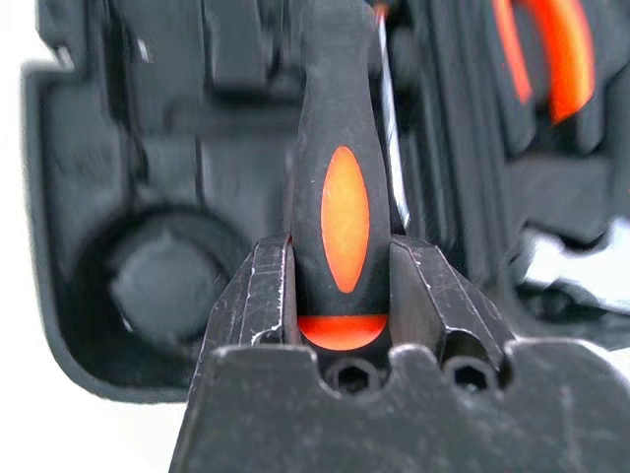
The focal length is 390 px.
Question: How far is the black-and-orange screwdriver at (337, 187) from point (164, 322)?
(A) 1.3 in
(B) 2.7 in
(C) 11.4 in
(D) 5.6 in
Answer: (B)

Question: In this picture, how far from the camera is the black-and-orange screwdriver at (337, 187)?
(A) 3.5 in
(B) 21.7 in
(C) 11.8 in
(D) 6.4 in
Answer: (A)

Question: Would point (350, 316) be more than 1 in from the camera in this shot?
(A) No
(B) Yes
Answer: (B)

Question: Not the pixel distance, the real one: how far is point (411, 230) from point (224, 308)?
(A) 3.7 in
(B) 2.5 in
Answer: (A)

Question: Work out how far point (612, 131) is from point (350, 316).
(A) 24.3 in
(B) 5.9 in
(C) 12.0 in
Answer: (B)

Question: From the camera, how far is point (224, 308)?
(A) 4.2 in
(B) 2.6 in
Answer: (B)

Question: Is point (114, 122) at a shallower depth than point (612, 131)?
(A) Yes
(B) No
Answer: (A)

